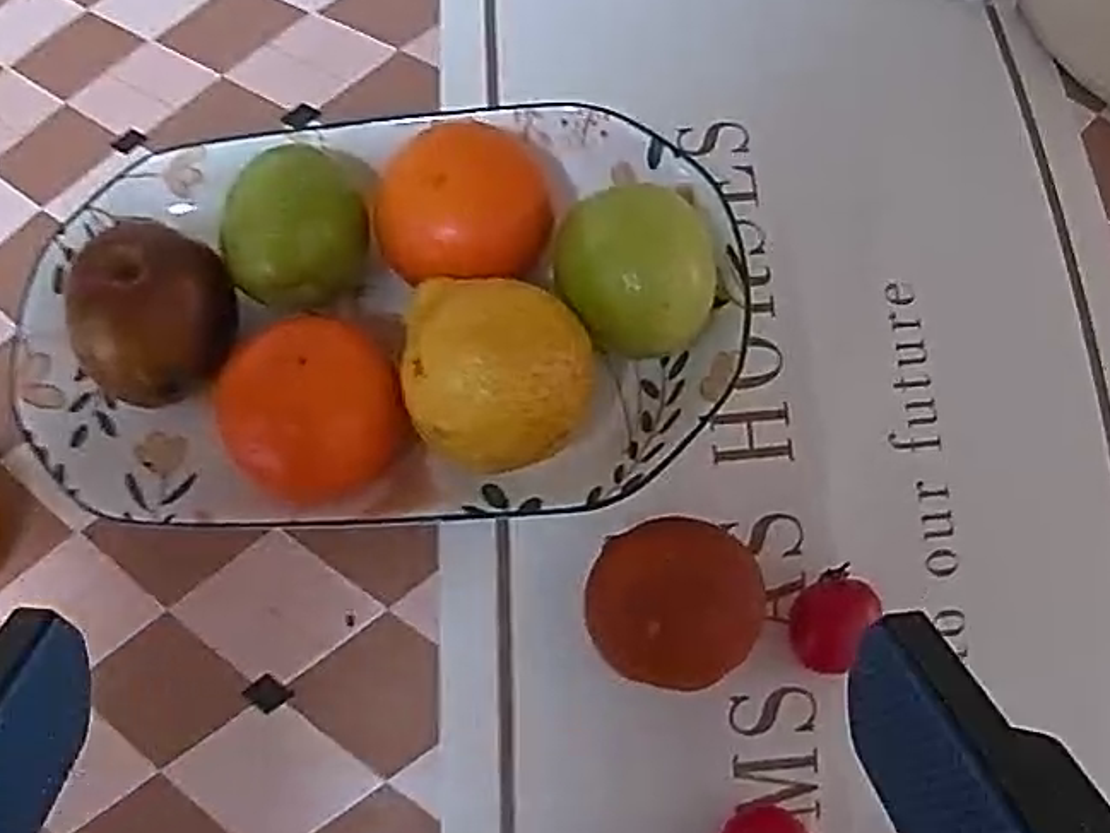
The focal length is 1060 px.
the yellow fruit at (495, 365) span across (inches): 2.4
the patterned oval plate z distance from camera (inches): 15.0
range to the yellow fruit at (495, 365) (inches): 12.4
